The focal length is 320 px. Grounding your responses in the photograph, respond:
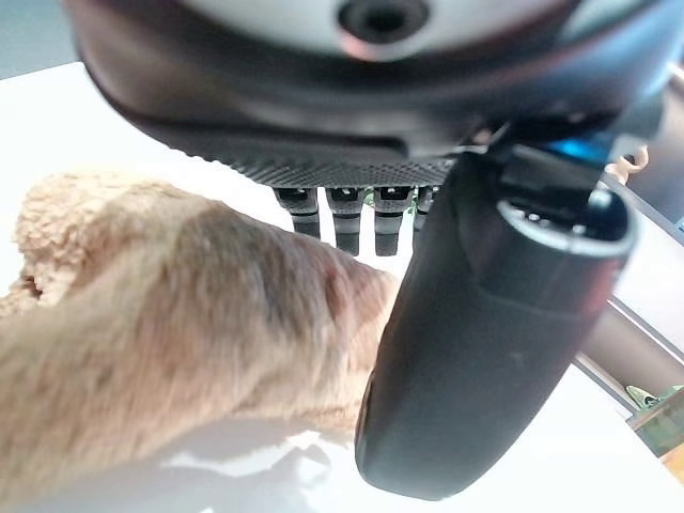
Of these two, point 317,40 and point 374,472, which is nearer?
point 317,40

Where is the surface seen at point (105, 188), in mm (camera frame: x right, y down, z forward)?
(-81, -25, 104)

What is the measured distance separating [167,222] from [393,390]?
81 millimetres

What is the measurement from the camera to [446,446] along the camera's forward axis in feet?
0.261

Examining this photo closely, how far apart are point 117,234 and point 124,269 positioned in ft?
0.041

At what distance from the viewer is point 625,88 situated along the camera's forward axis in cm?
4.5

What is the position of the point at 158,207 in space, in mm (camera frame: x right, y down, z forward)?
(-61, -18, 100)

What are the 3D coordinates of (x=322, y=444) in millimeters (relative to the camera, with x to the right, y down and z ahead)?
(-16, 80, 146)

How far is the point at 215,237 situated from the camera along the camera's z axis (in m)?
0.101

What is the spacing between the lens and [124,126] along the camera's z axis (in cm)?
19.5

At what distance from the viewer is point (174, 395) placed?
0.289ft

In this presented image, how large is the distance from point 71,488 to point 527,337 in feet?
0.429

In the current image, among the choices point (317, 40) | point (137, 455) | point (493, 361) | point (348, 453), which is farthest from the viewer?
point (348, 453)

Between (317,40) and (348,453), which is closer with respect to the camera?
(317,40)

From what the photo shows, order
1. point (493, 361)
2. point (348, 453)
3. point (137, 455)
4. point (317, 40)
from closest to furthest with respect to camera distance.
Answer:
1. point (317, 40)
2. point (493, 361)
3. point (137, 455)
4. point (348, 453)

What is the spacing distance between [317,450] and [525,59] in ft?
0.500

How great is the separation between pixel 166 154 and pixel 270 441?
0.582 feet

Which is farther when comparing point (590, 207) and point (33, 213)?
point (33, 213)

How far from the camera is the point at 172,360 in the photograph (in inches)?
3.45

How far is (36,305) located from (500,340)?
0.393 feet

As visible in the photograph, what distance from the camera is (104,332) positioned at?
0.271 feet

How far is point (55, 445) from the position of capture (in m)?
0.074

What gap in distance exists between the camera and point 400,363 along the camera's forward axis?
0.252 ft
